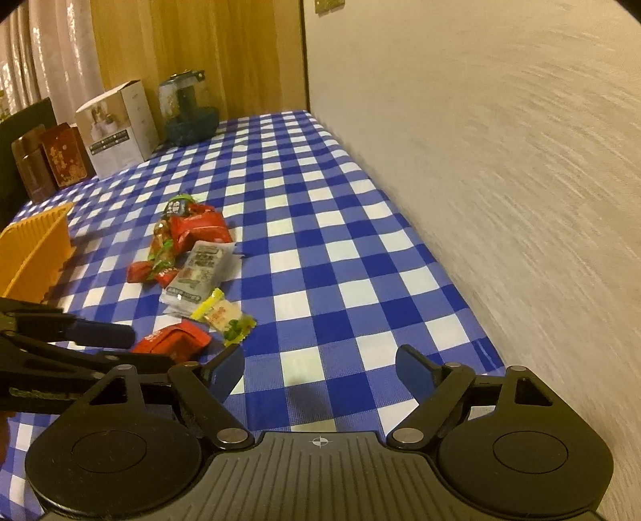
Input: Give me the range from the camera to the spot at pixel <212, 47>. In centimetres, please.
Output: 50.7
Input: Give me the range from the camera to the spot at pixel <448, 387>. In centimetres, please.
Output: 7.6
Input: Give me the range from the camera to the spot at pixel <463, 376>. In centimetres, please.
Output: 8.1
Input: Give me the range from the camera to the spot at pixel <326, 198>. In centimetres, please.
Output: 35.0
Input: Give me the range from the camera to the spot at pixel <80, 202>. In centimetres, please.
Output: 45.4
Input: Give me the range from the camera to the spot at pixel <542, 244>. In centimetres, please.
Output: 13.5
